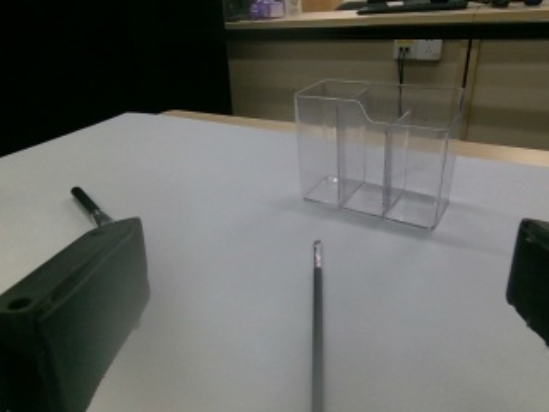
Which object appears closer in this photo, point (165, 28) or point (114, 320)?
point (114, 320)

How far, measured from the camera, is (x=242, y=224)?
0.332 meters

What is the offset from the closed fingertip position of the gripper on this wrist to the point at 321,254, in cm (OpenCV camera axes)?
(2.2, 3.1, 17.0)

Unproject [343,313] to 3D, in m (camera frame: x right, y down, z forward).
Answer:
(0.043, 0.067, 0.230)

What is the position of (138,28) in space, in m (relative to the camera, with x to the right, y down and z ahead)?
(-0.476, -0.622, 1.322)

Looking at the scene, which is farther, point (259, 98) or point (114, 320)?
point (259, 98)

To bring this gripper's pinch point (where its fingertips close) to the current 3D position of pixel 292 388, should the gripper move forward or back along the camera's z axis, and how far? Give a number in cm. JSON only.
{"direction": "forward", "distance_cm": 7.8}

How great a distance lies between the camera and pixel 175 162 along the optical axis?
0.472 m

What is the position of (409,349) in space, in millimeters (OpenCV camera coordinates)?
(74, 79, 201)

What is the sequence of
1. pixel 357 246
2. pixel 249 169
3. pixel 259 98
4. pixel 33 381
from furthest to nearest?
pixel 259 98 → pixel 249 169 → pixel 357 246 → pixel 33 381

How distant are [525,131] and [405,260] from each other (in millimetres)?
1349

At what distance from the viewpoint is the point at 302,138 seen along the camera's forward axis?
12.81 inches

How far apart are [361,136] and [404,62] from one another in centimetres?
127.5

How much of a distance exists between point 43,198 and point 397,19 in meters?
1.293

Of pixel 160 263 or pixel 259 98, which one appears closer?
pixel 160 263

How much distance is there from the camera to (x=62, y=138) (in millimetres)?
610

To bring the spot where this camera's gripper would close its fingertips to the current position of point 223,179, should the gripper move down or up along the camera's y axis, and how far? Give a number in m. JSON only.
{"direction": "up", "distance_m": 0.036}

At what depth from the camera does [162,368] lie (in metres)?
0.210

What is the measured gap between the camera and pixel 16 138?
3.356 feet

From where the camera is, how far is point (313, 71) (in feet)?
5.271

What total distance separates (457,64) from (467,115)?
19.7cm

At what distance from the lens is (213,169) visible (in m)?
0.443

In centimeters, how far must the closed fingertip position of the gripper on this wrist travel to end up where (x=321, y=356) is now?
12.1

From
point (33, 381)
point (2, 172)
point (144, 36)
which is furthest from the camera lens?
point (144, 36)

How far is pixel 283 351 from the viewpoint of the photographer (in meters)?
0.211

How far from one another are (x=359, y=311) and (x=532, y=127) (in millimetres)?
1403

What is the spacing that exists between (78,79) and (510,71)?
1.415 m
